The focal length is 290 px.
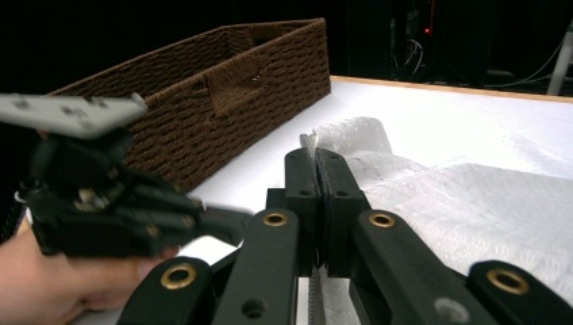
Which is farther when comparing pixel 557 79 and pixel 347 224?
pixel 557 79

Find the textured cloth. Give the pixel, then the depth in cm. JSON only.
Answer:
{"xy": [473, 203], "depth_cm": 24.3}

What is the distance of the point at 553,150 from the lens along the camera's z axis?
0.273 m

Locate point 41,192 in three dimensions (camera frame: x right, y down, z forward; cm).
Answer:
(-14.6, 1.8, 17.4)

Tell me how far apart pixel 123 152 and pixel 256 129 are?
0.223m

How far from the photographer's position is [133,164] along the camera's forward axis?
30.1 centimetres

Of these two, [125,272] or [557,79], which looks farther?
[557,79]

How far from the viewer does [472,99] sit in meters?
0.383

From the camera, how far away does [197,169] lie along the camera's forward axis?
1.169 ft

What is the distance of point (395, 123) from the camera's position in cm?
37.7

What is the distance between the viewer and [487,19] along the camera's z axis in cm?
128.8

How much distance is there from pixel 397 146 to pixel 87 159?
0.972 ft

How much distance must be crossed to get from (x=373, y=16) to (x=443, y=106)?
1.181 meters

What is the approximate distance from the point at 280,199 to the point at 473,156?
0.895 ft

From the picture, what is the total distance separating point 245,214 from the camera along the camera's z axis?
207 millimetres

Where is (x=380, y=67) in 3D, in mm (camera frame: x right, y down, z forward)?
(494, -498, 1533)

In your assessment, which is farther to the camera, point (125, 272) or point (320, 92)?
point (320, 92)

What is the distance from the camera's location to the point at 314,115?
447 millimetres
